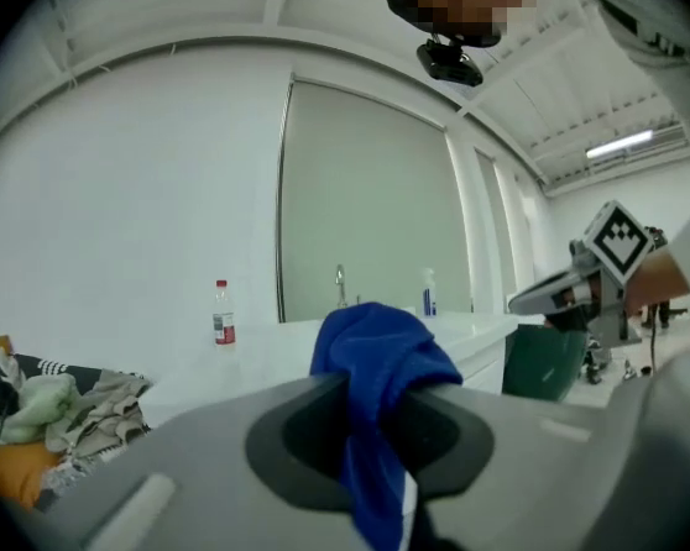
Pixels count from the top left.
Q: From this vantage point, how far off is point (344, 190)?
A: 106.8 cm
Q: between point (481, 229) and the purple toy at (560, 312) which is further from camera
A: not in view
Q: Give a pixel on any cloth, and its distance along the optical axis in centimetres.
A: (379, 371), 6.8 cm
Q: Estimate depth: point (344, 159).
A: 108.7 cm
